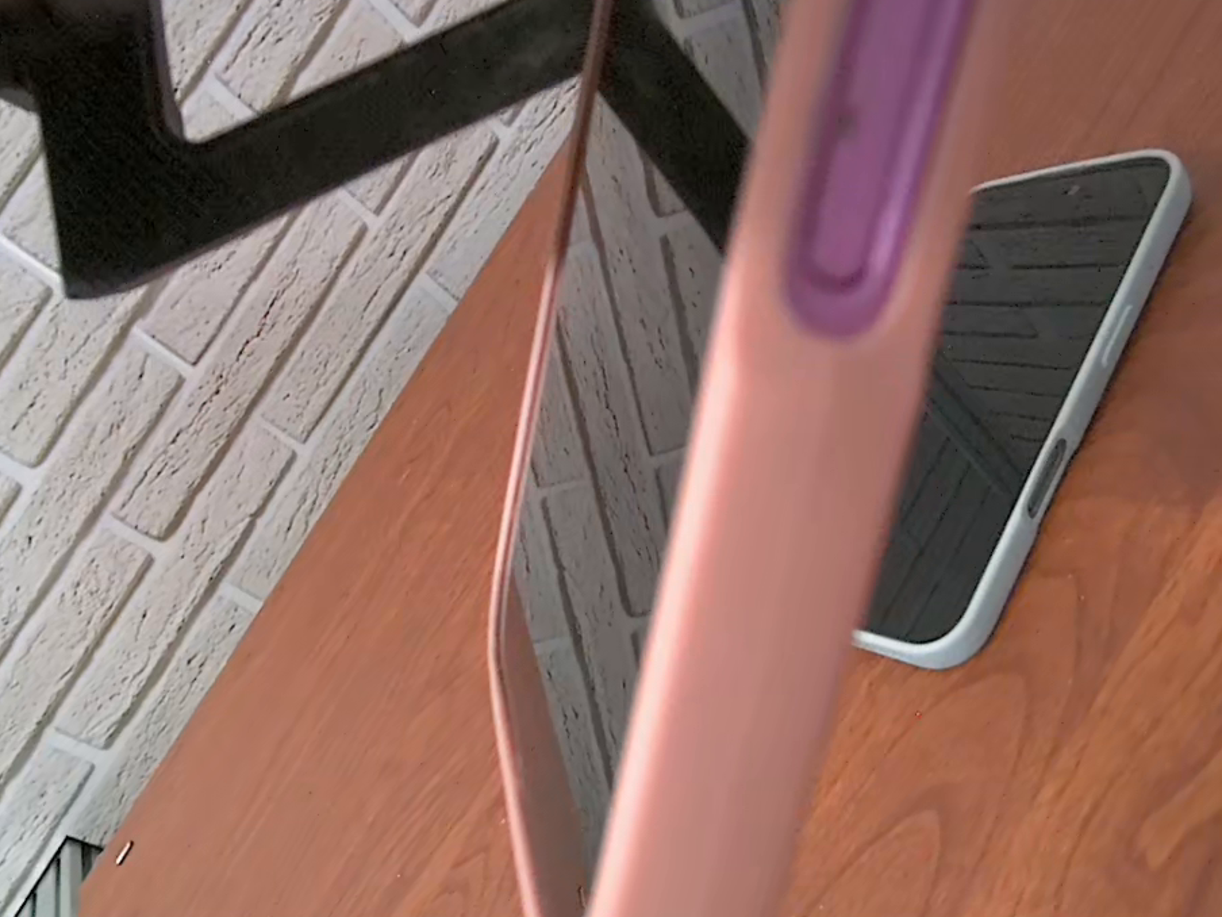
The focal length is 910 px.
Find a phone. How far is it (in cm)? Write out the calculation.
Pixel: (1065, 249)
Opposite edges: (874, 651), (1101, 159)
Size in the image = sqrt((1101 - 874)^2 + (651 - 159)^2) = 542 px
Physical size: about 15.7 cm
Depth = focal length * physical size / size in the image = 910 * 15.7 / 542 = 26.4 cm
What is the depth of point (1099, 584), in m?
0.218
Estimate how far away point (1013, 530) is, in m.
0.233
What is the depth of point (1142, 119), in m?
0.281
